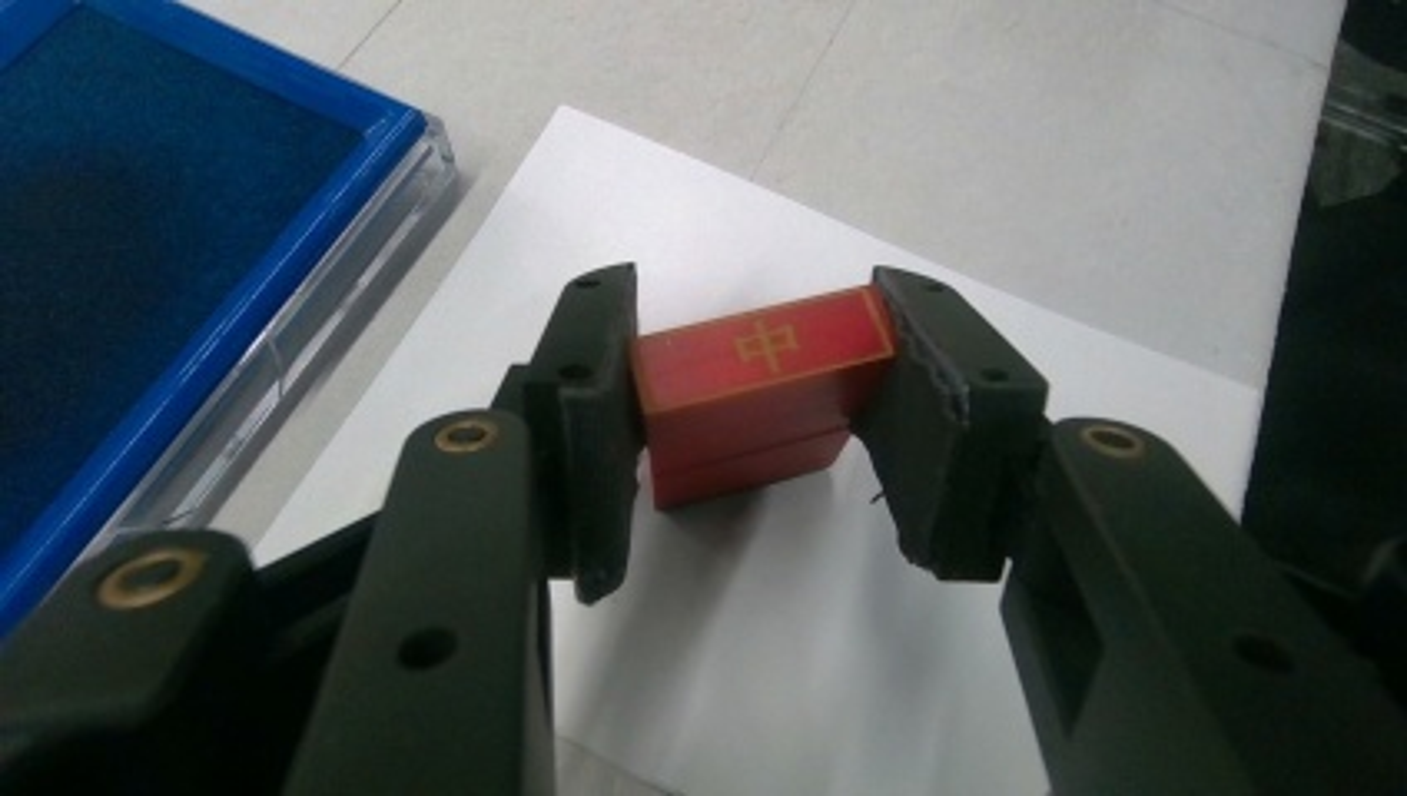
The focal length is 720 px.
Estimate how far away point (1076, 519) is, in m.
0.066
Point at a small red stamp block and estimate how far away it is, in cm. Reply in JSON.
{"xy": [761, 389], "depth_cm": 8.1}
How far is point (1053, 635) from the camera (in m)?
0.072
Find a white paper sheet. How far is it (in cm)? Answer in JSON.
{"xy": [798, 661], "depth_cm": 11.6}
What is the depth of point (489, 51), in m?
0.159
